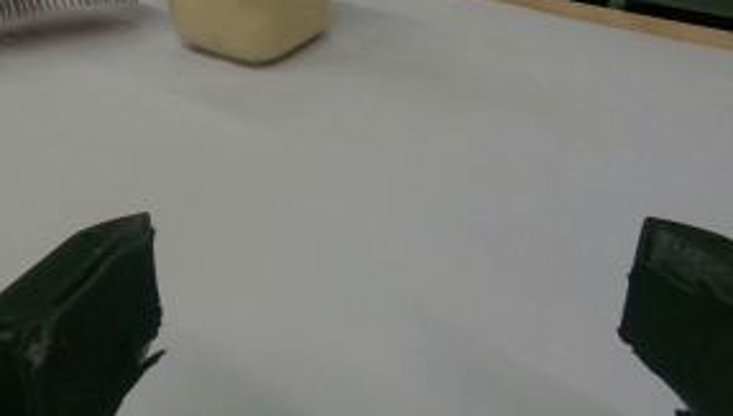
Prompt: what is distance of the spot at pixel (31,167) to the camera
Response: Approximately 24.6cm

Prompt: Given the spot at pixel (397,172) and the spot at pixel (547,294), return the one closer to the camera.
Response: The spot at pixel (547,294)

Prompt: How far does the camera sit from the spot at pixel (105,98)?
Response: Approximately 29.8cm

Prompt: How far apart, point to point, are the spot at pixel (583,238) and the spot at pixel (31,167)?
Response: Approximately 24.2cm

Prompt: Determine the distance from the spot at pixel (547,294) to the spot at pixel (251,304).
Response: Approximately 10.4cm

Prompt: camera to the spot at pixel (251,304) distance pls
Response: Approximately 18.9cm

Prompt: Of the spot at pixel (685,174) and the spot at pixel (583,238), which is a longer way from the camera?
Response: The spot at pixel (685,174)

